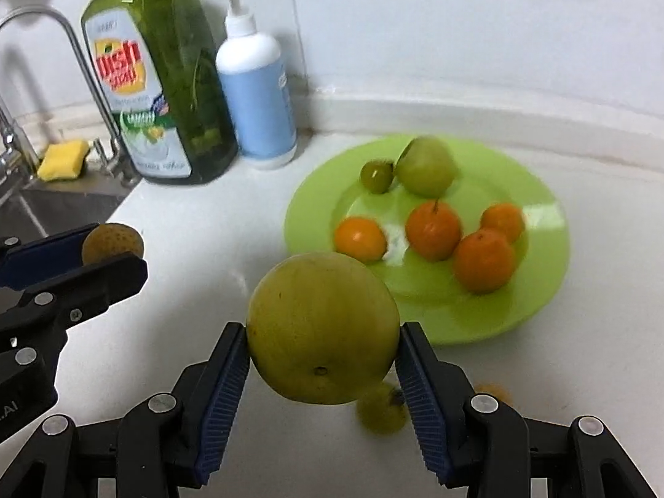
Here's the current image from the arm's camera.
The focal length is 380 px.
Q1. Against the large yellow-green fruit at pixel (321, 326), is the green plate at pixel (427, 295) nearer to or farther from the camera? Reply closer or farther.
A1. farther

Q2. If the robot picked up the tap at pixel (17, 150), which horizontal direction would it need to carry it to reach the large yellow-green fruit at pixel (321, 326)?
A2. right

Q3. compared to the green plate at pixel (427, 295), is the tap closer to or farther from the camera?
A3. farther

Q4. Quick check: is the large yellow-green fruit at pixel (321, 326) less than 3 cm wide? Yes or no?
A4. no

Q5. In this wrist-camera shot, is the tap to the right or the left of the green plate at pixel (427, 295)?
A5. left

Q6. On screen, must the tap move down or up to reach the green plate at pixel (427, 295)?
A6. down

